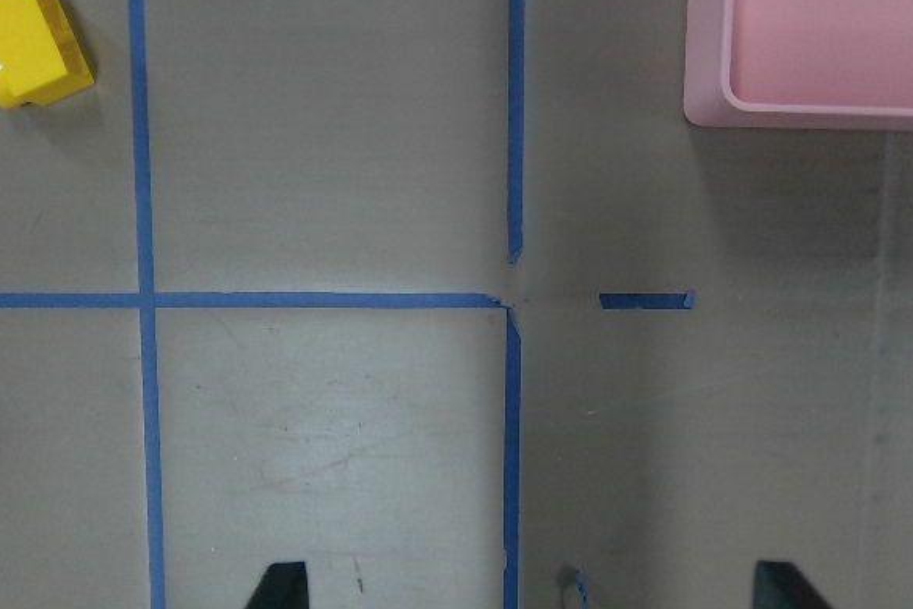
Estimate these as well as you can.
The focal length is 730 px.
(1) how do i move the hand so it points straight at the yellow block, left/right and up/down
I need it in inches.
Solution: left: 11.1; up: 7.4
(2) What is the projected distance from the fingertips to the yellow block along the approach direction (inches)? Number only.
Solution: 11.5
